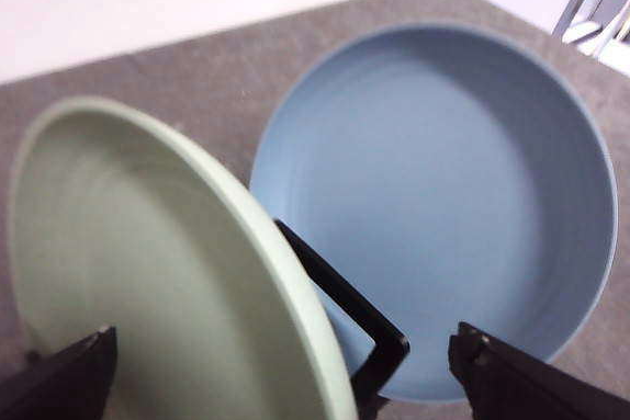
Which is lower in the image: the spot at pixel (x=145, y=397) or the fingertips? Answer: the spot at pixel (x=145, y=397)
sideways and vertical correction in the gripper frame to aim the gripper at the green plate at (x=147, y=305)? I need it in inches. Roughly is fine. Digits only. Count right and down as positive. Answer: -2, 1
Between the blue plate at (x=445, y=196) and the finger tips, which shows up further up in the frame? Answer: the blue plate at (x=445, y=196)
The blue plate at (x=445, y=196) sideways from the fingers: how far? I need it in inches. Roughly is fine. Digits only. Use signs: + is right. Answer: 3
